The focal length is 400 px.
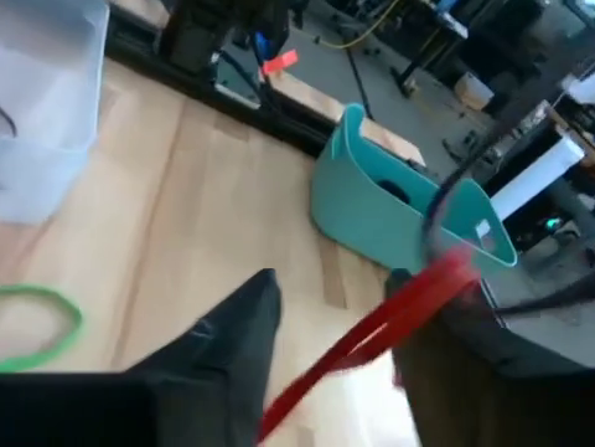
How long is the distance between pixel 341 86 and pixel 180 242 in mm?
3082

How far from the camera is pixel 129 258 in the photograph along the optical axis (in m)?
0.250

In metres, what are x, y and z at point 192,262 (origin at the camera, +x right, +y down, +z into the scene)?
(-0.071, 0.026, 0.275)

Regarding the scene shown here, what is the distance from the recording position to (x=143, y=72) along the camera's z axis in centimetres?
38.4

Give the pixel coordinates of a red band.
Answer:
[402, 309]

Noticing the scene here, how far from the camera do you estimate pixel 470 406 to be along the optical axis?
66mm

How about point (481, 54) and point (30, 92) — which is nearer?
point (30, 92)

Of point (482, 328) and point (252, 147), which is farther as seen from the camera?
point (252, 147)

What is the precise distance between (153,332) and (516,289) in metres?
2.718

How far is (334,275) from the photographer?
0.349 meters

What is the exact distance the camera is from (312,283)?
12.88 inches

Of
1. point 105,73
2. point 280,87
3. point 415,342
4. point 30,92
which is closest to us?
point 415,342

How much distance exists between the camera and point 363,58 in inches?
155.85

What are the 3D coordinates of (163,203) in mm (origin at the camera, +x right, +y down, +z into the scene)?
(-98, -15, 295)

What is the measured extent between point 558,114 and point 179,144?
3.746 metres

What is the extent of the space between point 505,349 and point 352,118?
0.372 meters

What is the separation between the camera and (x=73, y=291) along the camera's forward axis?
21.8cm

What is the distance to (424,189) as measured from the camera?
1.550 feet
